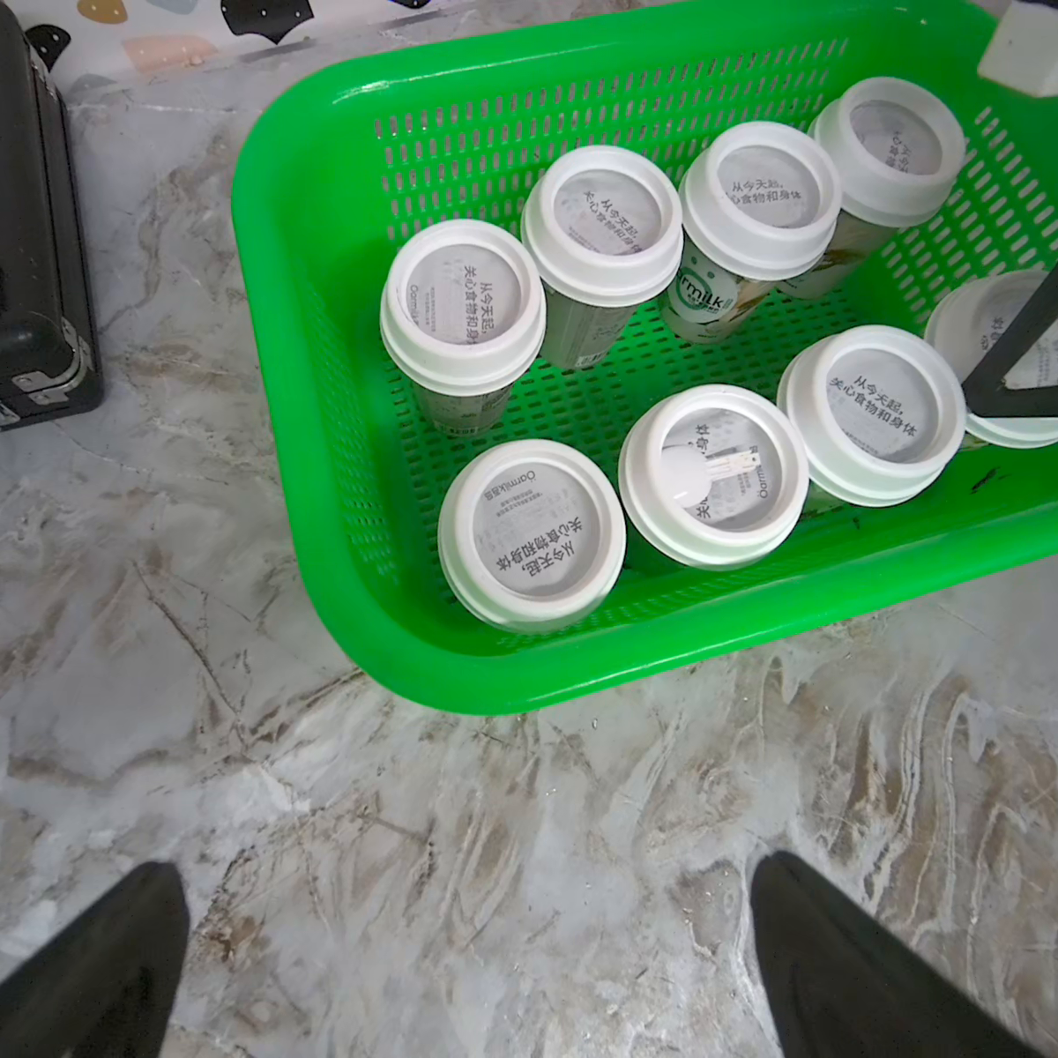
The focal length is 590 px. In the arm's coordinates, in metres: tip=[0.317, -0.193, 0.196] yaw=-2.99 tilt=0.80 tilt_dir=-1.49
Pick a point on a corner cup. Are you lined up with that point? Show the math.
Corner cup: pixel (955, 339)
Going straight down, the gripper lands at: (441, 804)
Error right in the picture: about 0.214 m
Error up in the picture: about 0.173 m
Picture right, in the arm's axes = (cos(yaw), sin(yaw)) = (cos(-2.99), sin(-2.99)) = (-0.989, -0.151)
Picture up, in the arm's axes = (-sin(yaw), cos(yaw)) = (0.151, -0.989)
Move = error right * picture right + error up * picture up = 0.214 * (-0.989, -0.151) + 0.173 * (0.151, -0.989) = (-0.186, -0.203) m
New position = tip + move = (0.317, -0.193) + (-0.186, -0.203) = (0.131, -0.396) m
Distance to move = sqrt((-0.186)^2 + (-0.203)^2) = 0.275 m
Lined up (within 0.02 m)? 0.275 >= 0.02, so no
